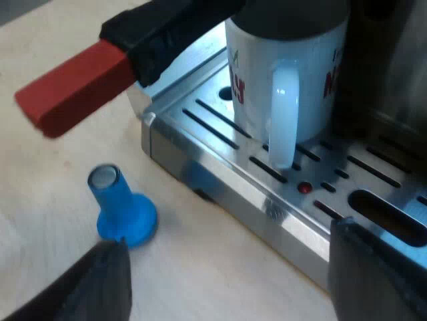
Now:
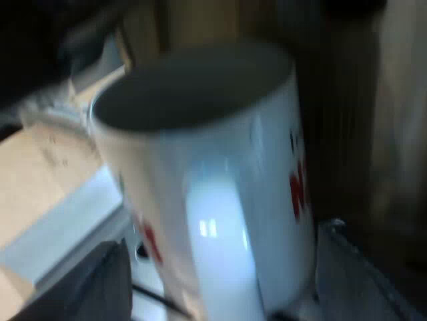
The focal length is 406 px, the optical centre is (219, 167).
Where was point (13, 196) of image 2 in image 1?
hidden
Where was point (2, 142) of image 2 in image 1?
out of view
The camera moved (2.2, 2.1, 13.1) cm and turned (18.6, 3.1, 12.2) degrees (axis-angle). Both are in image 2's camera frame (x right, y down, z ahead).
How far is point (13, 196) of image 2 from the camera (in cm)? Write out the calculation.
Match in image 1: hidden, so can't triangulate
Depth ≈ 40.1 cm
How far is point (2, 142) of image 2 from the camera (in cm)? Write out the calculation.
Match in image 1: out of view, so can't triangulate
Depth ≈ 51.4 cm
